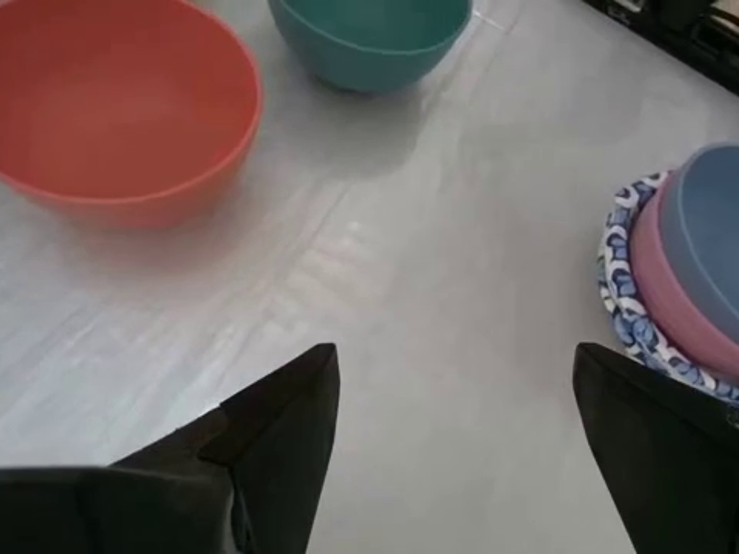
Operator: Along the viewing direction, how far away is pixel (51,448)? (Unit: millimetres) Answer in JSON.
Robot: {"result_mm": 266}
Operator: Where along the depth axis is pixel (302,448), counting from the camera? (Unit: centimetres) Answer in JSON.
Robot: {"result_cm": 8.3}
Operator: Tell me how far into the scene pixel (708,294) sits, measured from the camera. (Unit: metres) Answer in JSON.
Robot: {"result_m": 0.248}
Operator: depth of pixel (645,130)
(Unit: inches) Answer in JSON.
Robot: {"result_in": 18.6}
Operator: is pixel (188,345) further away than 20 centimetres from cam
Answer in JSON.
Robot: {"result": true}
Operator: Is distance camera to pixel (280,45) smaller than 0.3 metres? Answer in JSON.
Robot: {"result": false}
